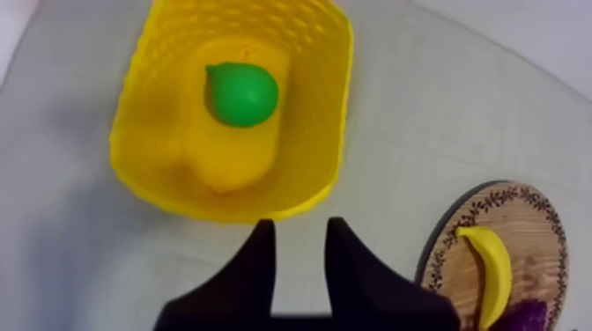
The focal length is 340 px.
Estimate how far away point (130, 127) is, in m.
0.267
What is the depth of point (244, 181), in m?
0.373
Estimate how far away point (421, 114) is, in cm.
42.7
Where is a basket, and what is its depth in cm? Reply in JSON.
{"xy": [141, 141], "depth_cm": 29.1}
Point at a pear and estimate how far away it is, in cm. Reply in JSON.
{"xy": [241, 93], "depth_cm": 34.6}
